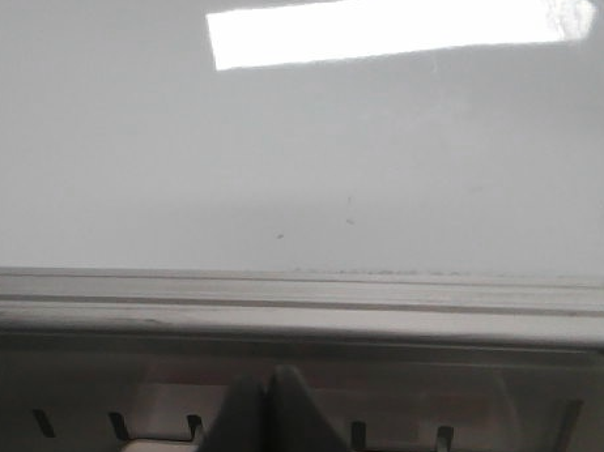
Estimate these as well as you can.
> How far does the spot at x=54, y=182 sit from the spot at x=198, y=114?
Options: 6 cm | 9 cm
6 cm
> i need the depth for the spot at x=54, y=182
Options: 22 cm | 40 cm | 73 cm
22 cm
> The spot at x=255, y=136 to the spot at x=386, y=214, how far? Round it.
5 cm
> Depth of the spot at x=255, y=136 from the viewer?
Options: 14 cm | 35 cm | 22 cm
22 cm
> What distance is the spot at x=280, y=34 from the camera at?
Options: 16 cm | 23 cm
23 cm
